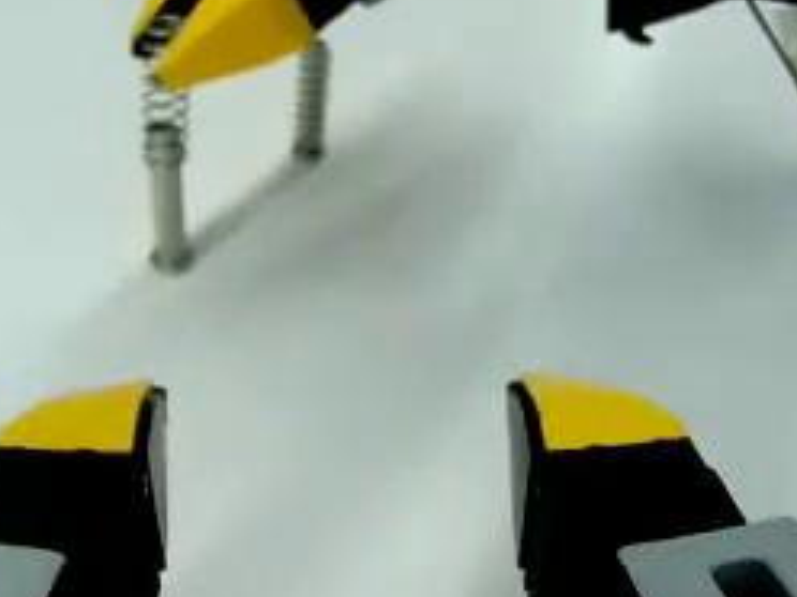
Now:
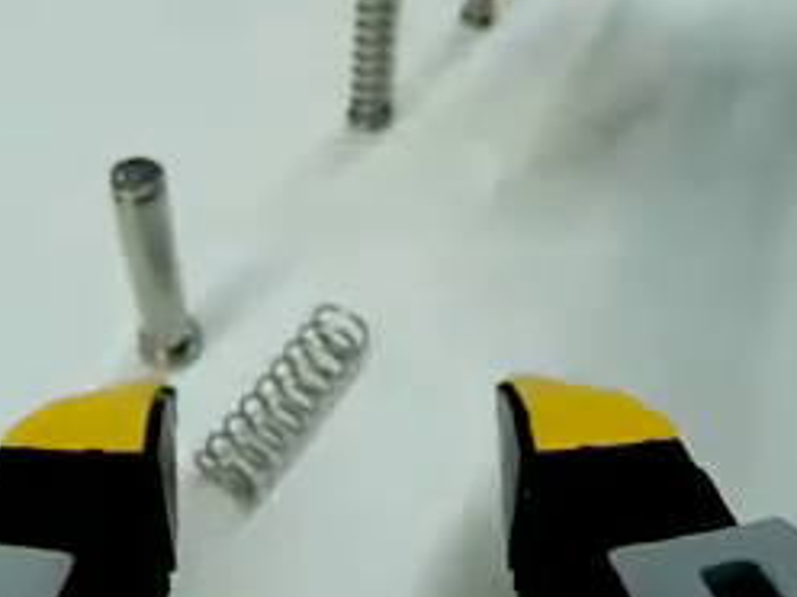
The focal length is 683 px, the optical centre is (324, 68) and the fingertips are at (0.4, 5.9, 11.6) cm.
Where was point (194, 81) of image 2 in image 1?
[22, 215]
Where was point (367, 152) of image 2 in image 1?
[171, 291]
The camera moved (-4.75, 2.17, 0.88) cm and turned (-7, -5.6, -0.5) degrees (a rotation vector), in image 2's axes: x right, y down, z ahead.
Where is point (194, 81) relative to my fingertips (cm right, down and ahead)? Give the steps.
Match in image 1: (22, 215)
Lens distortion: too large to triangulate
Depth ≈ 26.7 cm
Right of the camera = (x - centre x) × depth / focal length = (194 - 324) × 26.7 / 683 = -5.1 cm
Down from the camera = (y - centre y) × depth / focal length = (81 - 68) × 26.7 / 683 = 0.5 cm
Offset = (right, down, depth) - fingertips = (-5.1, 0.5, 26.7) - (0.4, 5.9, 11.6) = (-5.5, -5.4, 15.1) cm
Between the fingers? no
